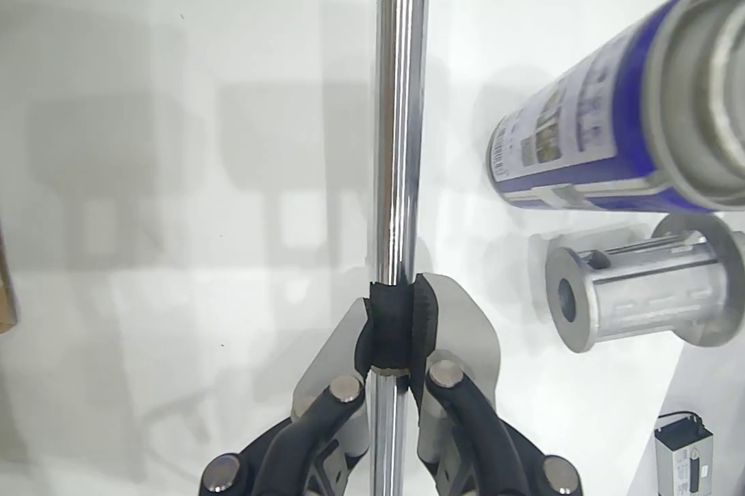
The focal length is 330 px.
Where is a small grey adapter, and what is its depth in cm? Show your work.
Pixel: (683, 467)
Edge pixels: (655, 460), (713, 460)
Apparent span = 713 - 655 = 58 px
Real span ≈ 15.2 cm
Distance = focal length · real span / apparent span = 330 · 15.2 / 58 = 86.5 cm
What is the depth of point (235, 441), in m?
0.191
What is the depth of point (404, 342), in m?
0.114
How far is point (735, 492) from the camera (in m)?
0.961
